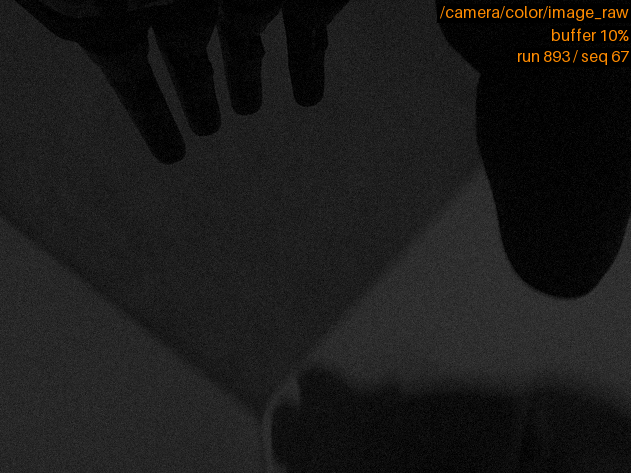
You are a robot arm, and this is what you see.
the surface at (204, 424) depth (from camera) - 19.5 in.
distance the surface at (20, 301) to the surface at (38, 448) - 7.3 in.
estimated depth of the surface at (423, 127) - 23.8 in.
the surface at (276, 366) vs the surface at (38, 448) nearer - The surface at (38, 448).
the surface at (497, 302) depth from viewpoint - 14.9 in.
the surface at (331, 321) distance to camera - 24.3 in.
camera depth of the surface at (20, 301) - 17.0 in.
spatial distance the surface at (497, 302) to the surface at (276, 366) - 14.2 in.
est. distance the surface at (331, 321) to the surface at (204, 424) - 9.2 in.
